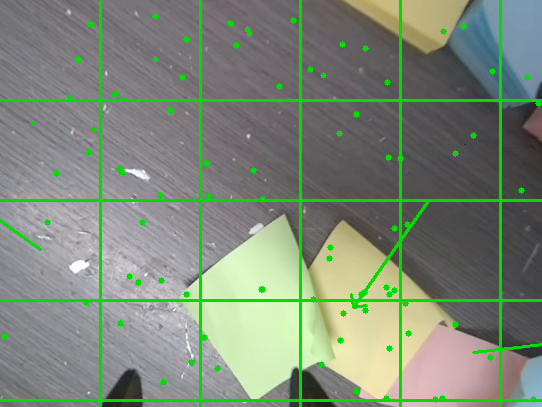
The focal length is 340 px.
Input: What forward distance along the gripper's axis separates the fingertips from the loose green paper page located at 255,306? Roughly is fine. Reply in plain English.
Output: 84 mm.
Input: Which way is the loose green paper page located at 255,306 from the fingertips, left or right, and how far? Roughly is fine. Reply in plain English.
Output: Looks like 17 mm right.
